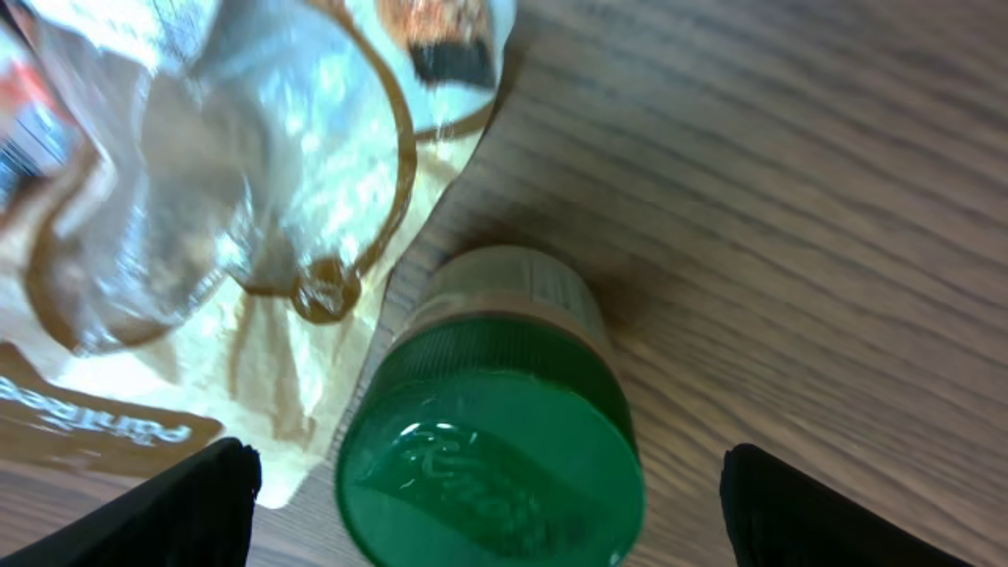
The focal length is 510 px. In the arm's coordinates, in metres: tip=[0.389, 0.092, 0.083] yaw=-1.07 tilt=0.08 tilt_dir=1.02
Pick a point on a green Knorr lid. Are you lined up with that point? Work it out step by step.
Green Knorr lid: pixel (492, 479)
Where the gripper would land: (498, 460)
Offset right in the image ~ -0.002 m
Offset up in the image ~ -0.005 m
Image right, in the arm's axes = (cos(yaw), sin(yaw)) = (cos(-1.07), sin(-1.07)) = (0.480, -0.877)
Image up, in the arm's axes = (-sin(yaw), cos(yaw)) = (0.877, 0.480)
Move = offset right * image right + offset up * image up = -0.002 * (0.480, -0.877) + (-0.005) * (0.877, 0.480) = (-0.005, -0.001) m
New position = tip + move = (0.389, 0.092) + (-0.005, -0.001) = (0.384, 0.091) m
Length of the move = sqrt((-0.005)**2 + (-0.001)**2) = 0.005 m
Lined up (within 0.02 m)? 0.005 < 0.02, so yes
